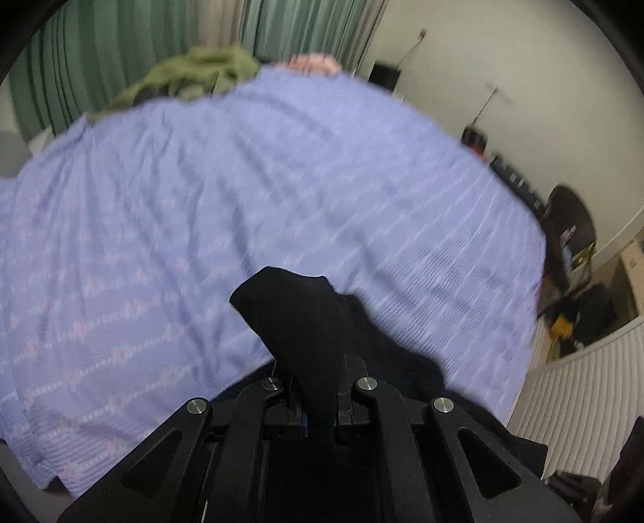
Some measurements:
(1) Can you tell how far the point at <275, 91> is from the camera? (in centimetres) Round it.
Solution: Close to 76 centimetres.
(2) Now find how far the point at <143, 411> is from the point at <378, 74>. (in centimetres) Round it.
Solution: Approximately 311 centimetres.
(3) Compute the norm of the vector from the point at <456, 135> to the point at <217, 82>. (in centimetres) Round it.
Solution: Estimated: 248 centimetres.
